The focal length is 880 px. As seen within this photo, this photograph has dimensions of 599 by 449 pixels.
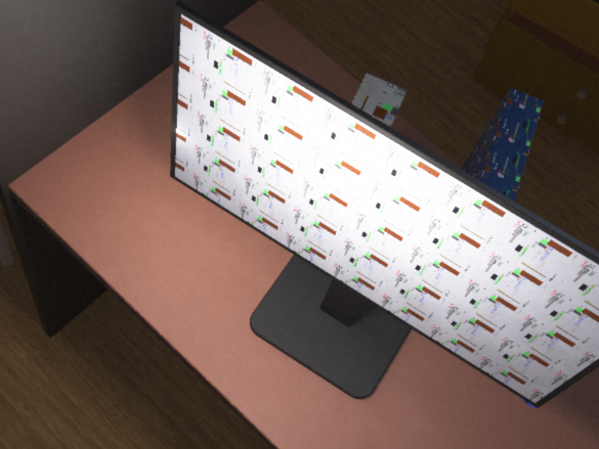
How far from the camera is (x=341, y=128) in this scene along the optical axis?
3.151 feet

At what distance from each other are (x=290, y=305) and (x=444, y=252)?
400 mm

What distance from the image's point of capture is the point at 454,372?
4.524 feet

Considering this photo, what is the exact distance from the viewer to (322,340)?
1.36m

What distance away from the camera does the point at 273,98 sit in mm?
988

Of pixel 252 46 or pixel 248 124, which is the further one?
pixel 248 124

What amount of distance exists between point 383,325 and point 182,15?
629 mm

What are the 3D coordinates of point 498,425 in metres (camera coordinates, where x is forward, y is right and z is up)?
(1.350, 0.304, -0.308)

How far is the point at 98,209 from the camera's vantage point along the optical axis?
1.42 meters

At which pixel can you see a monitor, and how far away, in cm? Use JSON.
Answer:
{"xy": [382, 232], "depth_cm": 108.1}

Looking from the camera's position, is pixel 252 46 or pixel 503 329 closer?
pixel 252 46

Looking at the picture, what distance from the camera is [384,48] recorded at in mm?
2564

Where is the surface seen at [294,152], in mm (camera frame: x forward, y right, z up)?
(1052, -6, 85)

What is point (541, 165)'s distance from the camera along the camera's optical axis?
246.0 centimetres

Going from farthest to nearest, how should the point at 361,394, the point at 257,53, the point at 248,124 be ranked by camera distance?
1. the point at 361,394
2. the point at 248,124
3. the point at 257,53

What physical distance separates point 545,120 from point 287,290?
1388 millimetres

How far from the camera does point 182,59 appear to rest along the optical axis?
1031 millimetres

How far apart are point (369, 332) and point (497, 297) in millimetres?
361
